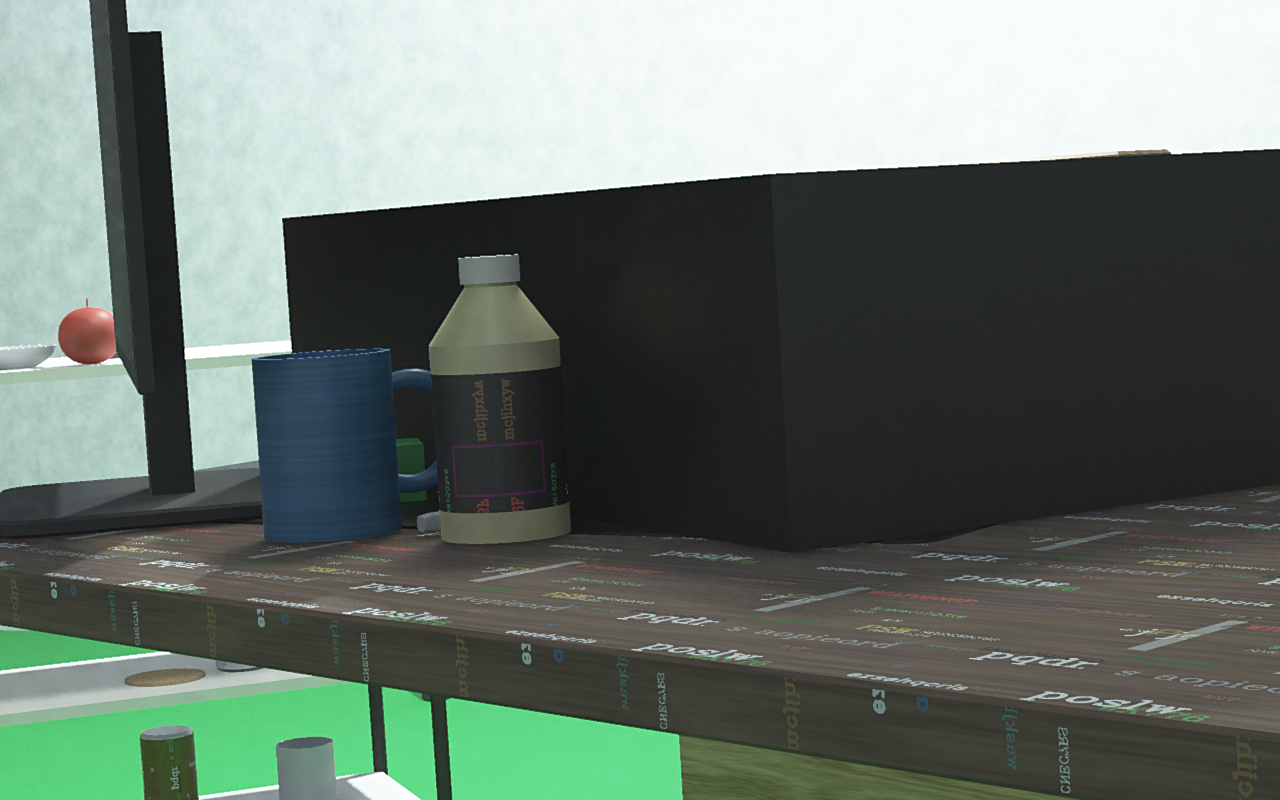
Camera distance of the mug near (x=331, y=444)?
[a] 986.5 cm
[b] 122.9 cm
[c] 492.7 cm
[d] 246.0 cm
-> [b] 122.9 cm
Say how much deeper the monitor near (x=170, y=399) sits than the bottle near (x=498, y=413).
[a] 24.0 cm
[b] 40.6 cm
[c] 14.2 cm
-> [a] 24.0 cm
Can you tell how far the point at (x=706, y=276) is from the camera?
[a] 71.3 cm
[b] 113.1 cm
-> [b] 113.1 cm
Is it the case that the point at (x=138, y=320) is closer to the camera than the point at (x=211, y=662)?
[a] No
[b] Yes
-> [b] Yes
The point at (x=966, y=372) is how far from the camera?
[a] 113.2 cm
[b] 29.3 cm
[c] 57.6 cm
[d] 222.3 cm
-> [a] 113.2 cm
